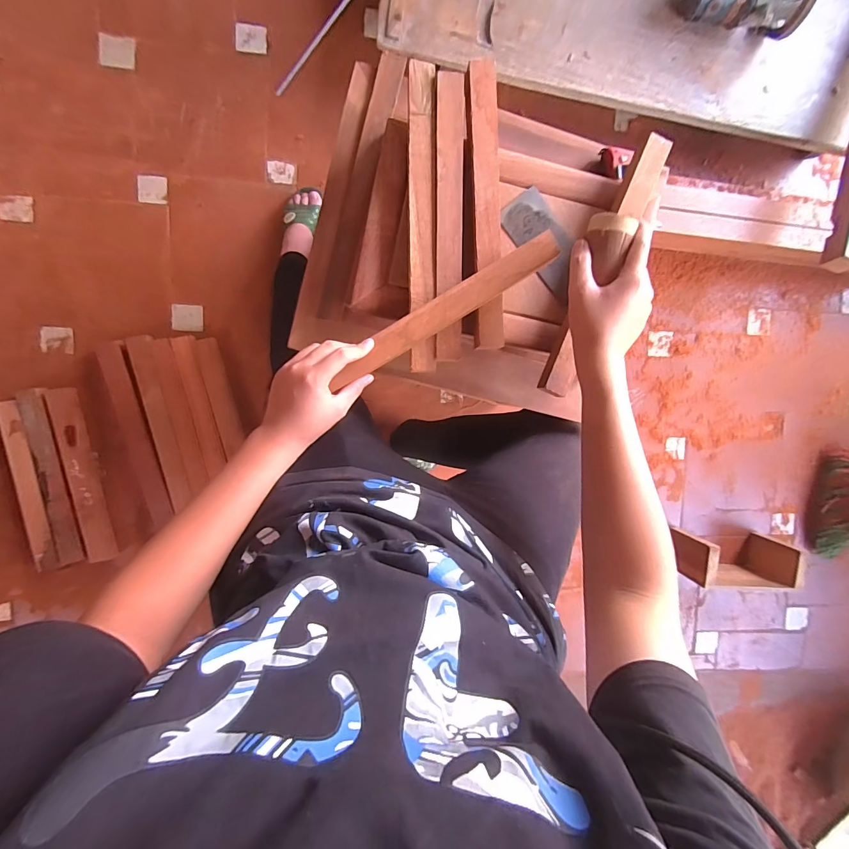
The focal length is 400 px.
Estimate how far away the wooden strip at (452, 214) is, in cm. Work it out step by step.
Edges: (450, 71), (450, 359)
True size ≈ 34.7 cm
Size in pixels = 359 − 71 = 288 px
Distance = focal length × true size / size in pixels = 400 × 34.7 / 288 = 48.2 cm
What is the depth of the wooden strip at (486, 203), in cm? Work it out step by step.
Edges: (481, 58), (490, 350)
True size ≈ 35.4 cm
Size in pixels = √((490 − 481)² + (350 − 58)²) = 292 px
Distance = focal length × true size / size in pixels = 400 × 35.4 / 292 = 48.5 cm
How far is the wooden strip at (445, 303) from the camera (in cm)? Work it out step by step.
Edges: (333, 378), (557, 242)
True size ≈ 30.3 cm
Size in pixels = √((557 − 333)² + (378 − 242)²) = 262 px
Distance = focal length × true size / size in pixels = 400 × 30.3 / 262 = 46.3 cm
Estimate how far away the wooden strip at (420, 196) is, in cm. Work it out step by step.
Edges: (422, 61), (422, 373)
True size ≈ 36.5 cm
Size in pixels = 373 − 61 = 312 px
Distance = focal length × true size / size in pixels = 400 × 36.5 / 312 = 46.8 cm
